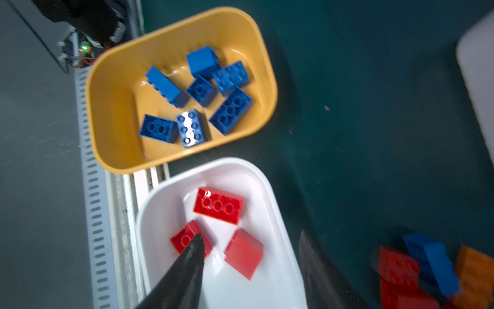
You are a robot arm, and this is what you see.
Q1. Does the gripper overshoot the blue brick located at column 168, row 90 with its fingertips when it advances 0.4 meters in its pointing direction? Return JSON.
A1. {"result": true}

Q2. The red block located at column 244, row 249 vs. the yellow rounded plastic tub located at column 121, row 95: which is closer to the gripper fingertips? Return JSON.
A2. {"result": "red block"}

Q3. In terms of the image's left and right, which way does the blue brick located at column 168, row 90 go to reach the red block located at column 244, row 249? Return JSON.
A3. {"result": "right"}

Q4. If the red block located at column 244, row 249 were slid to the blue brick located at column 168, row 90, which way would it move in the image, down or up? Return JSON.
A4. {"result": "up"}

